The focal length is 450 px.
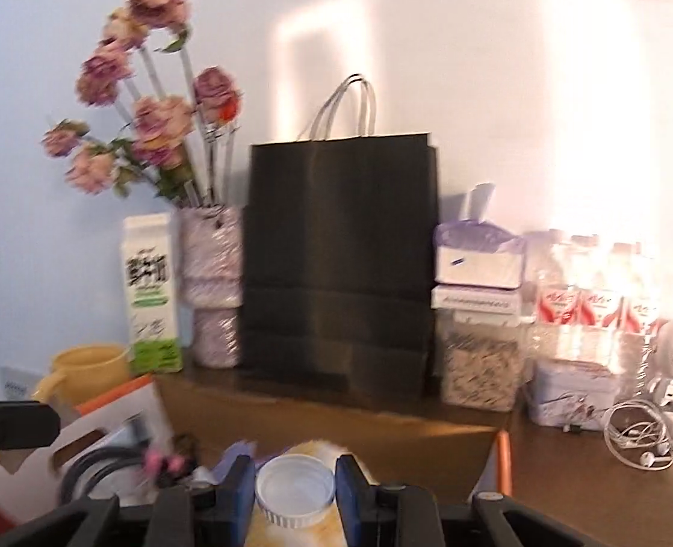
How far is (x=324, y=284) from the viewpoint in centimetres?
58.4

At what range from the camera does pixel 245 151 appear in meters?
0.720

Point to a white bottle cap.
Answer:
(295, 491)

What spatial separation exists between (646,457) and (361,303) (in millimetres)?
390

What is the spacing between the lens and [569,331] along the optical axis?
0.541 m

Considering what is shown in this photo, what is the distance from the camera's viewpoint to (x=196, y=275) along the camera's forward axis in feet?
2.066

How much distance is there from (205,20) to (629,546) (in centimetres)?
95.8

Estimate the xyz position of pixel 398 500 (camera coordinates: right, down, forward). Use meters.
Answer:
(0.014, 0.048, 0.087)

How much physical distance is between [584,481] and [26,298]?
1243 mm

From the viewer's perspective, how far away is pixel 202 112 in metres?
0.539

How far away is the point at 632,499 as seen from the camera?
0.306 metres

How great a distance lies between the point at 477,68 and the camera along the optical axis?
588 millimetres

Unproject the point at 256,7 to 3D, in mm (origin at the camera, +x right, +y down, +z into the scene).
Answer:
(-127, -484, 690)

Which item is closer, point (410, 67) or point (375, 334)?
point (375, 334)

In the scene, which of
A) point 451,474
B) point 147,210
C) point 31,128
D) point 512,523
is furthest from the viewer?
point 31,128

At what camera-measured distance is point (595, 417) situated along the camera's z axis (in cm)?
45.0

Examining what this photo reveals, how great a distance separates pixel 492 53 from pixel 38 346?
1.206 m

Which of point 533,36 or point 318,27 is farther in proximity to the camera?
point 318,27
